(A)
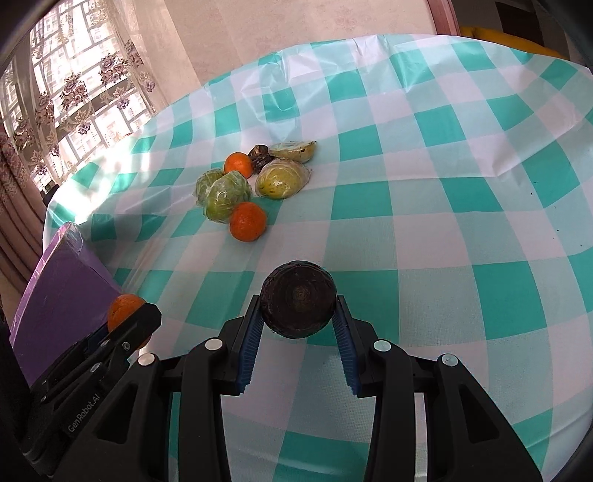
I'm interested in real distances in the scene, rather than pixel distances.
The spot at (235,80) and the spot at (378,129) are 260mm apart.
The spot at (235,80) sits 313mm from the camera.
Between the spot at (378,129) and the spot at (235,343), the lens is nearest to the spot at (235,343).
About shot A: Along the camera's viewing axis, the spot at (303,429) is 96mm out.
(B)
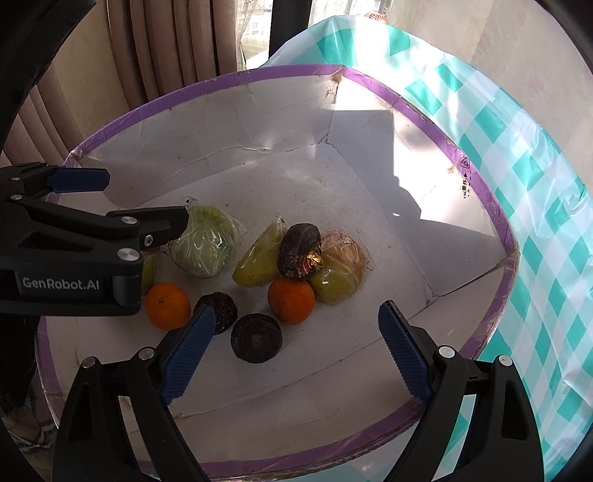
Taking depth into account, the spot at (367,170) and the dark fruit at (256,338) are 208mm apart.
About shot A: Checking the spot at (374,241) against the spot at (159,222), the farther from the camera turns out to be the spot at (159,222).
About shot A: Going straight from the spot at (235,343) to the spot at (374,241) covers 132mm.
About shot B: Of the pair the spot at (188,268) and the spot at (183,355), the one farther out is the spot at (188,268).
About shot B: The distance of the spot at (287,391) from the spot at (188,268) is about 129mm.
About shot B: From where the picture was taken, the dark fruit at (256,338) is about 156mm away.
